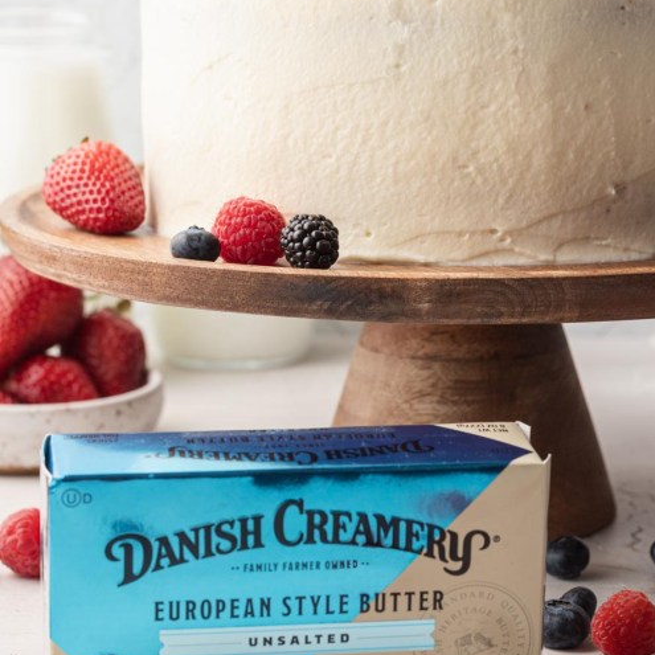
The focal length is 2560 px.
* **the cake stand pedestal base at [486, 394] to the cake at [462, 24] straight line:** 12.8 cm
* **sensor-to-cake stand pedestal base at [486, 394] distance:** 78.2 cm
